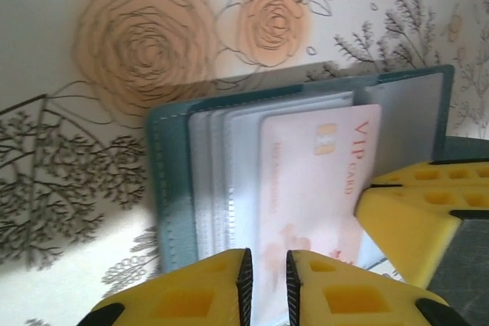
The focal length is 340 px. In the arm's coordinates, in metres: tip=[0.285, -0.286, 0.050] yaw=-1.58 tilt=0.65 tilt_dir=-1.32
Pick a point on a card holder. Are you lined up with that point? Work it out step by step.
Card holder: pixel (168, 191)
Where the gripper would land if lowered straight down: (224, 225)
Error right in the picture ≈ -0.015 m
Error up in the picture ≈ 0.016 m
Picture right, in the arm's axes = (cos(yaw), sin(yaw)) = (cos(-1.58), sin(-1.58)) = (-0.009, -1.000)
Picture up, in the arm's axes = (-sin(yaw), cos(yaw)) = (1.000, -0.009)
Move = error right * picture right + error up * picture up = -0.015 * (-0.009, -1.000) + 0.016 * (1.000, -0.009) = (0.016, 0.015) m
Goal = tip + move = (0.285, -0.286) + (0.016, 0.015) = (0.301, -0.271) m
Length of the move = sqrt(0.016^2 + 0.015^2) = 0.022 m
Lined up (within 0.02 m)? 0.022 >= 0.02, so no
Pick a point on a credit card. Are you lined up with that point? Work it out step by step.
Credit card: pixel (309, 183)
Where the gripper would land if lowered straight down: (224, 225)
Error right in the picture ≈ 0.034 m
Error up in the picture ≈ 0.007 m
Picture right, in the arm's axes = (cos(yaw), sin(yaw)) = (cos(-1.58), sin(-1.58)) = (-0.009, -1.000)
Picture up, in the arm's axes = (-sin(yaw), cos(yaw)) = (1.000, -0.009)
Move = error right * picture right + error up * picture up = 0.034 * (-0.009, -1.000) + 0.007 * (1.000, -0.009) = (0.007, -0.034) m
Goal = tip + move = (0.285, -0.286) + (0.007, -0.034) = (0.292, -0.320) m
Length of the move = sqrt(0.007^2 + (-0.034)^2) = 0.035 m
Lined up (within 0.02 m)? 0.035 >= 0.02, so no
